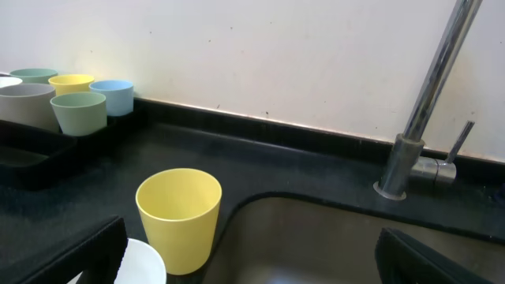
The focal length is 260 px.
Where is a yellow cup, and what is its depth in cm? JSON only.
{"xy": [179, 213], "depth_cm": 27.7}
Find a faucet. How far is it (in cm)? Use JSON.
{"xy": [427, 118], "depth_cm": 34.6}
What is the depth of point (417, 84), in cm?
43.3
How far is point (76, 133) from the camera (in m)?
0.396
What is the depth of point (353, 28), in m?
0.420
